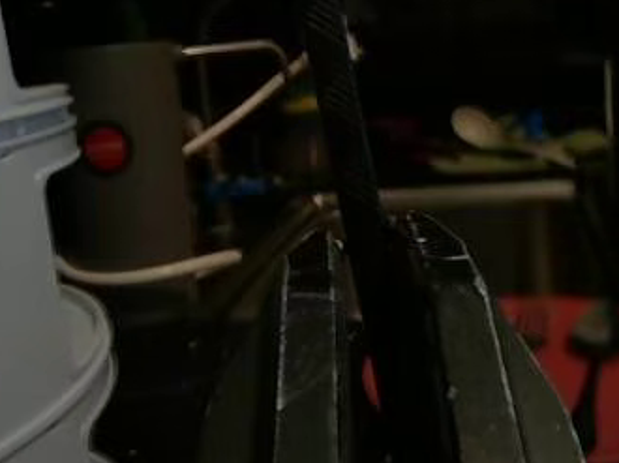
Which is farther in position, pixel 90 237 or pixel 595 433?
pixel 90 237

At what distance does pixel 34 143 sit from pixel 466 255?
227 millimetres

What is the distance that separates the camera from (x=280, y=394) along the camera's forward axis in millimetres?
76

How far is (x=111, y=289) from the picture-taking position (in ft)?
2.10

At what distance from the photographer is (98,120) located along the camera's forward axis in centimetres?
60.3

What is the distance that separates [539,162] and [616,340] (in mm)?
727

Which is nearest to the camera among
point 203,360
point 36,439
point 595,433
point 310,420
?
point 310,420

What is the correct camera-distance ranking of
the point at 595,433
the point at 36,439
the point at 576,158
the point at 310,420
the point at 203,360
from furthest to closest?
the point at 576,158 → the point at 203,360 → the point at 595,433 → the point at 36,439 → the point at 310,420

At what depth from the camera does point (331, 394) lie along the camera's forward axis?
0.247 ft

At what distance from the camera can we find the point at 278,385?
7.7 cm

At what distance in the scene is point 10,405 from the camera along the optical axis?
27.1 cm

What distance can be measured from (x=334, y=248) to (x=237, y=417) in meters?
0.03

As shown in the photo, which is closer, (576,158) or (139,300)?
(139,300)

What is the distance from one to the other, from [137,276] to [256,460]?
575mm

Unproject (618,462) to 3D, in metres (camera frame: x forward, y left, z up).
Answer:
(0.408, -0.161, -0.120)

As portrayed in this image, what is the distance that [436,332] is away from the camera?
81 millimetres

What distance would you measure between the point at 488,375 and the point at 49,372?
247 millimetres

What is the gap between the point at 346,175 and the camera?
4.00 inches

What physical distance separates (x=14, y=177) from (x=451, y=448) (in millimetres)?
234

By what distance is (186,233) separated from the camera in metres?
0.68

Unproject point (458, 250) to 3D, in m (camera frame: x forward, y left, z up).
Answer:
(0.093, -0.018, -0.002)

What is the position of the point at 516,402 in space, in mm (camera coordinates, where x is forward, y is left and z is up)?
(74, -20, -16)
